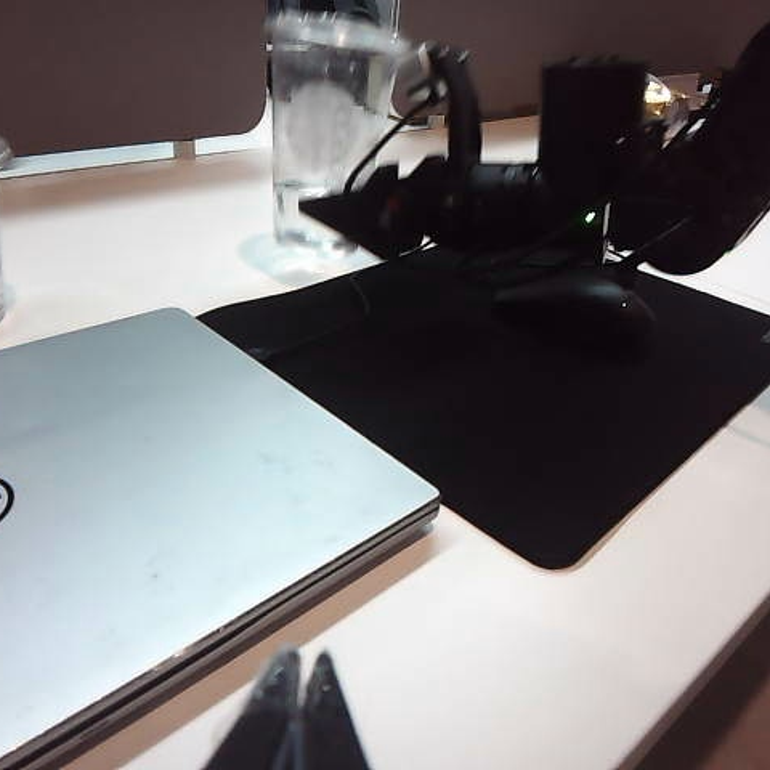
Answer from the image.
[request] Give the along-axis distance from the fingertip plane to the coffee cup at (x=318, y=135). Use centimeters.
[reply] About 44.0 cm.
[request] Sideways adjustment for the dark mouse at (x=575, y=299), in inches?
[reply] Right 5.6 in.
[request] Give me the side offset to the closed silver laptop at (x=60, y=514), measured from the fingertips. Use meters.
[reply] Left 0.118 m.
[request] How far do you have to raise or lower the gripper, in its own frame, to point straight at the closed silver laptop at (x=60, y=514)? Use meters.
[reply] Down 0.106 m.
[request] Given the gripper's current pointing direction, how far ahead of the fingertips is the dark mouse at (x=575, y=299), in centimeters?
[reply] About 40.2 cm.
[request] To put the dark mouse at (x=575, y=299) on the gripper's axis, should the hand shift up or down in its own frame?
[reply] Down.
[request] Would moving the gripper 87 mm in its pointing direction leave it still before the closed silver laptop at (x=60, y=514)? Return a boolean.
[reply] True
